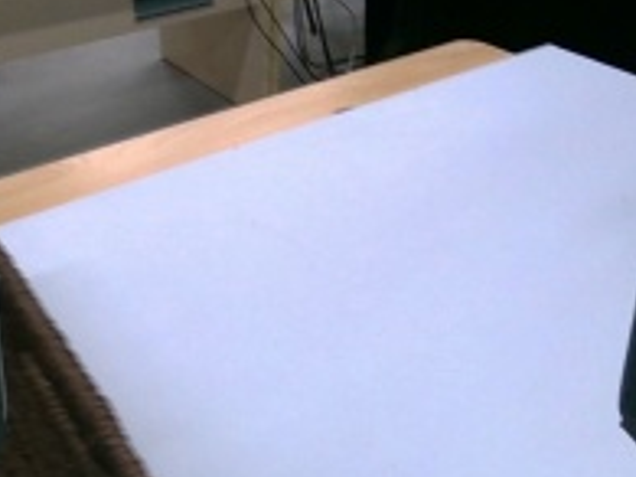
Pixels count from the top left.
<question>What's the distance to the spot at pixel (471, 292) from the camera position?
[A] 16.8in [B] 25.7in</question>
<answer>A</answer>
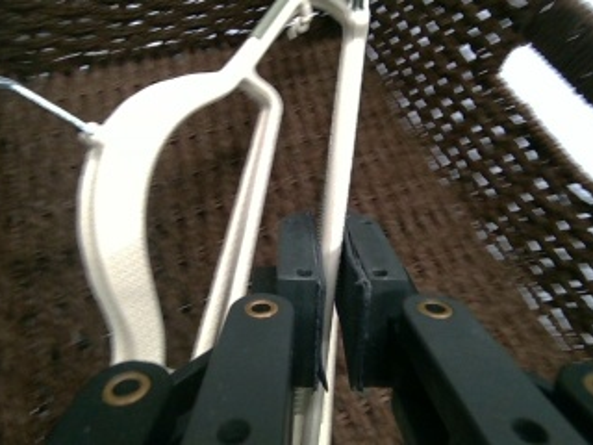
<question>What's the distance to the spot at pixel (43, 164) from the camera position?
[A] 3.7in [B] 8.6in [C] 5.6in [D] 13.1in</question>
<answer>B</answer>
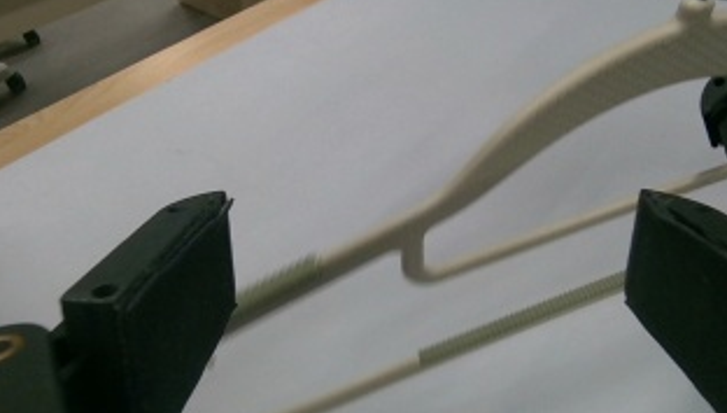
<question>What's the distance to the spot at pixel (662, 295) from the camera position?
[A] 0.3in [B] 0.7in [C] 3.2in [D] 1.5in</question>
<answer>C</answer>
